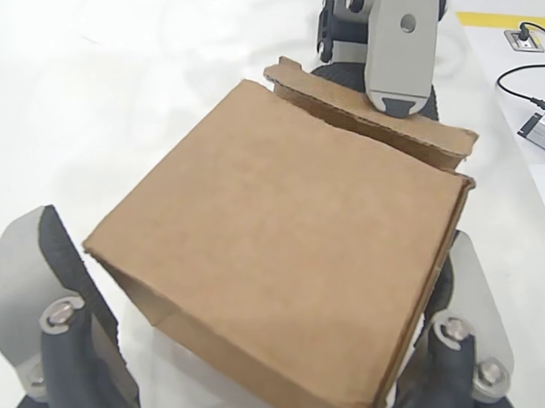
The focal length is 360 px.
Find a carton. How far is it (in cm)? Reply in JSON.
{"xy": [288, 235], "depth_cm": 9.9}
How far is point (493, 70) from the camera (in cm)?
118.9
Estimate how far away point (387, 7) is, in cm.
11.6
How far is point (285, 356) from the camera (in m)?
0.082
